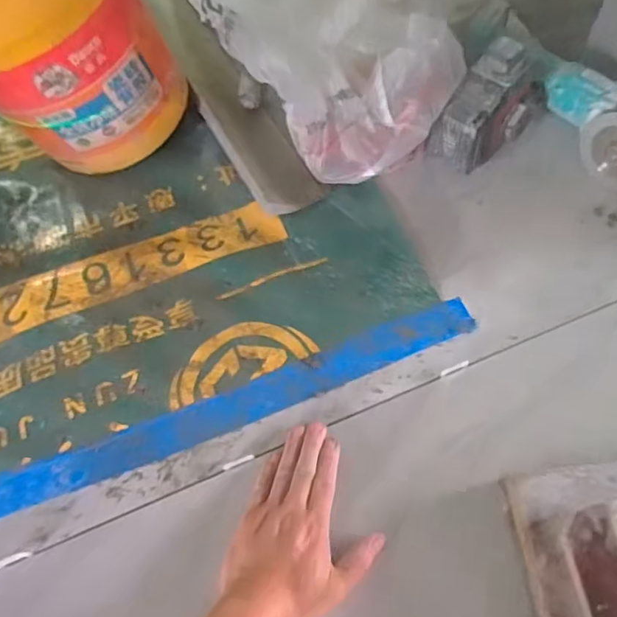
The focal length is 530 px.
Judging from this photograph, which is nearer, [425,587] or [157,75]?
[425,587]

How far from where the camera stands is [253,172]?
2.181 feet

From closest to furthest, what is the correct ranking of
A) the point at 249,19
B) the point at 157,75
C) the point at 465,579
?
1. the point at 465,579
2. the point at 249,19
3. the point at 157,75

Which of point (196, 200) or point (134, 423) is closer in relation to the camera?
point (134, 423)

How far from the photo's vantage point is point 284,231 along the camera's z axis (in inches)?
25.81

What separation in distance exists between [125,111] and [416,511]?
550 mm

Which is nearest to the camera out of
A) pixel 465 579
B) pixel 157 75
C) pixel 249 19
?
pixel 465 579

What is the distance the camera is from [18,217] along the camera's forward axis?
28.09 inches

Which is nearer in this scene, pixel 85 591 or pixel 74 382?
pixel 85 591

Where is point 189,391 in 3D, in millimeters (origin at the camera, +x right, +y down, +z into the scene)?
(-123, 88, 571)

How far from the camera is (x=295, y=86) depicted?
22.69 inches

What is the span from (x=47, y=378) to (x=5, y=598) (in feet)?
0.691

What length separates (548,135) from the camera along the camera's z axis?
2.194 ft

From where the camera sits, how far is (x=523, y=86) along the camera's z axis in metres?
0.606

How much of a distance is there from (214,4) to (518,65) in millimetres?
329

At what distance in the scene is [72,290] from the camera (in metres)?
0.639

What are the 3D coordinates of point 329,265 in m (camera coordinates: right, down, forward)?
(0.027, -0.049, 0.619)

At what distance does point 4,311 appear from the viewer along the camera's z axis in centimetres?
63.9

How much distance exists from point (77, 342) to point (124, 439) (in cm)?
12.5

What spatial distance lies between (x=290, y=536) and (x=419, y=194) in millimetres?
416

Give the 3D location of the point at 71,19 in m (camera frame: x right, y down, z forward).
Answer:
(-0.236, -0.290, 0.572)

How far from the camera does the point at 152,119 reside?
2.233ft

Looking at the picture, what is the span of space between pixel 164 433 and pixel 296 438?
14.1 cm
